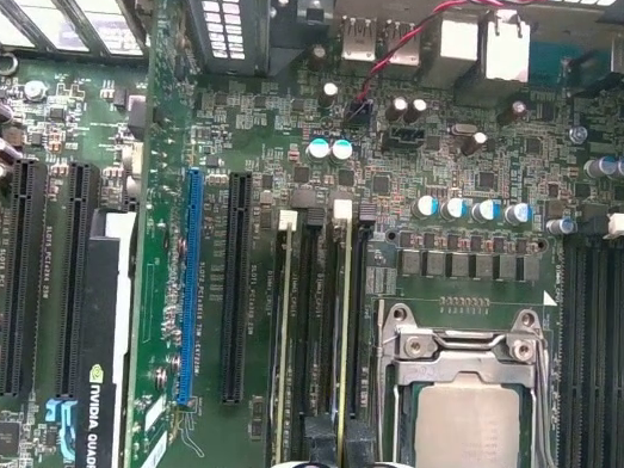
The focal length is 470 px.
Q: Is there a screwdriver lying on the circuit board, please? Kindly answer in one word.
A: No
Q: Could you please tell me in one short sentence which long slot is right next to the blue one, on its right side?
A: A long black slot is right next to the blue slot, on its right.
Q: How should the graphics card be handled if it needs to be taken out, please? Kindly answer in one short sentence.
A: With the power off, release any latch or screw, then hold the card by its edges and pull it straight out of its slot.
Q: please estimate depth for the big green motherboard at (248, 109)
Give it in centimetres.
A: 19.8 centimetres
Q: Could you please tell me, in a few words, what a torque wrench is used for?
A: Tightening bolts to a set torque
